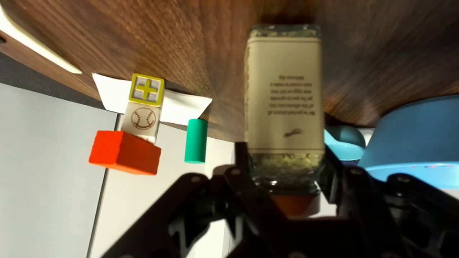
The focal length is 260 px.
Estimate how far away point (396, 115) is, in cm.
25.2
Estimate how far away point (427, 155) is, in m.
0.201
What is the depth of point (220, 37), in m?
0.181
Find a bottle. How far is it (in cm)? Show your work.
Pixel: (284, 106)
Opposite edges: (282, 25), (285, 195)
Size in pixels = sqrt((285 - 282)^2 + (195 - 25)^2) = 170 px
Actual size: about 9.4 cm
Depth = focal length * actual size / size in pixels = 260 * 9.4 / 170 = 14.4 cm
